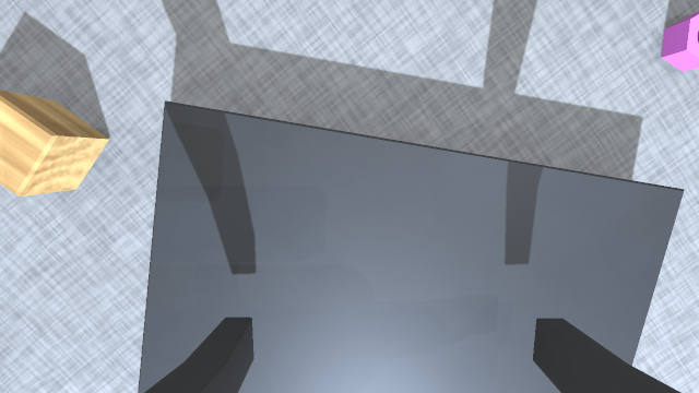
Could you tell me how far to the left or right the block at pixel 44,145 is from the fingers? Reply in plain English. 11.6 cm left to line up with the block at pixel 44,145.
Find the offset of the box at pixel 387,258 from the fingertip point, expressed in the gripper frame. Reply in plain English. 0.0 cm left, 2.0 cm up and 1.9 cm forward to reach the box at pixel 387,258.
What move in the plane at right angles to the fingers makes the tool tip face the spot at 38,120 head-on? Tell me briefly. Go 11.9 cm left and 6.9 cm up.
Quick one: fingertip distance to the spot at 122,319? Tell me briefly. 12.2 cm, roughly.
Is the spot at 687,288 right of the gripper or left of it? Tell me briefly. Confirmed: right.
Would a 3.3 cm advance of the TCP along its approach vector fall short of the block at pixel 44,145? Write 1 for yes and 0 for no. 0
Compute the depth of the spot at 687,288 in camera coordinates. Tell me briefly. Somewhere near 14.6 cm.
